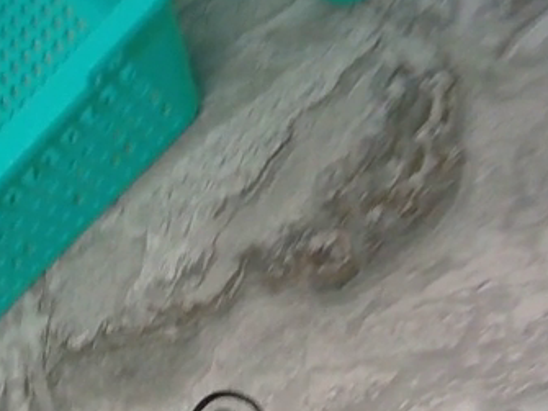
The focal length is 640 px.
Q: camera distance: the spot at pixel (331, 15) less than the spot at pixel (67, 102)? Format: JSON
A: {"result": false}
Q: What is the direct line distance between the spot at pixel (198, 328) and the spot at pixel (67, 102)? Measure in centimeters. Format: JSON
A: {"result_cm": 11.6}
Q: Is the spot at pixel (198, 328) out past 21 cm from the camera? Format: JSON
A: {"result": true}
